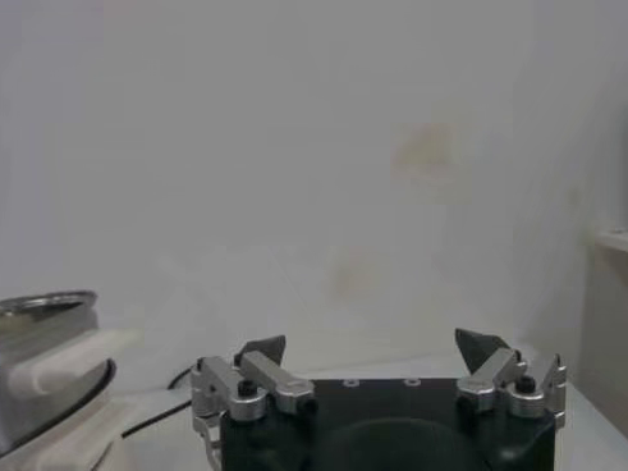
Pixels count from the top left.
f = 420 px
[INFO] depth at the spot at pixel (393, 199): 637mm
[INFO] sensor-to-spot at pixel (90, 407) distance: 347mm
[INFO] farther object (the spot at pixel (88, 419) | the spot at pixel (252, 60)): the spot at pixel (252, 60)
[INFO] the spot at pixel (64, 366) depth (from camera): 299mm
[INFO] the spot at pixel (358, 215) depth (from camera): 647mm
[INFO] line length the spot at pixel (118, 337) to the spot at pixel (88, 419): 64mm
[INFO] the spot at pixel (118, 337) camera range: 356mm
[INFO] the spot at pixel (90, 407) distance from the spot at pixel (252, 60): 498mm
